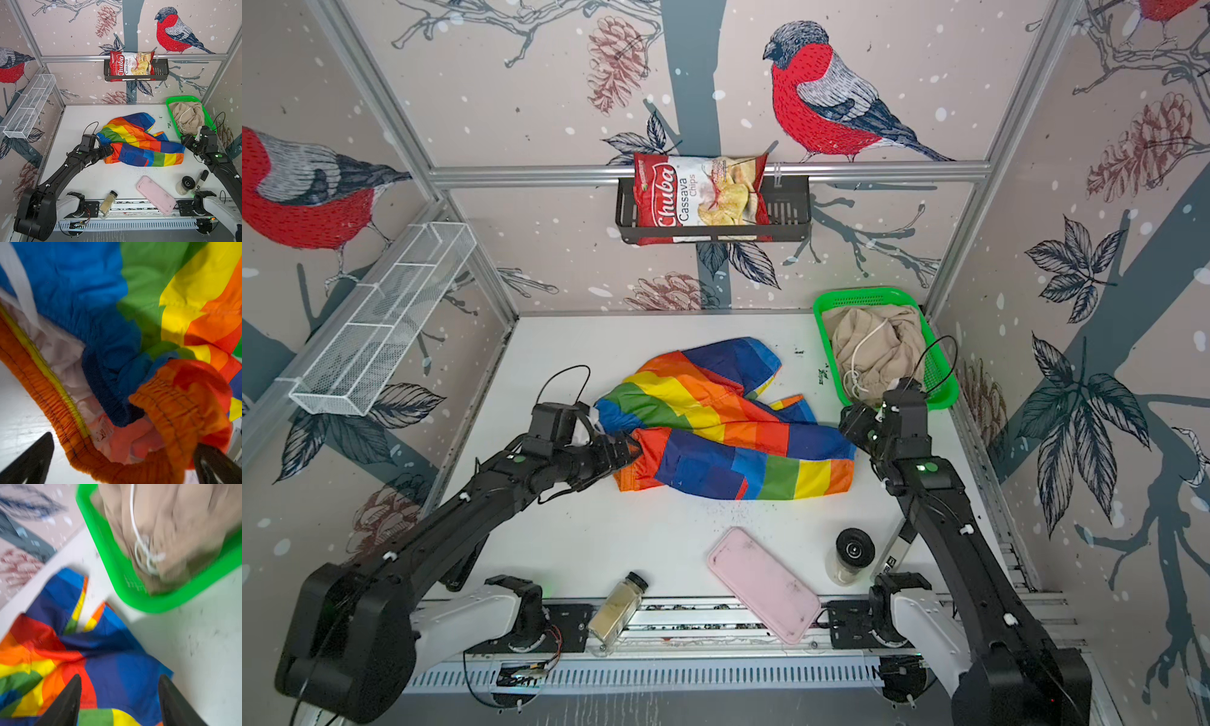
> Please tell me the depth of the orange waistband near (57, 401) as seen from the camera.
about 5.5 inches
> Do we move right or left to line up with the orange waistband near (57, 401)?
left
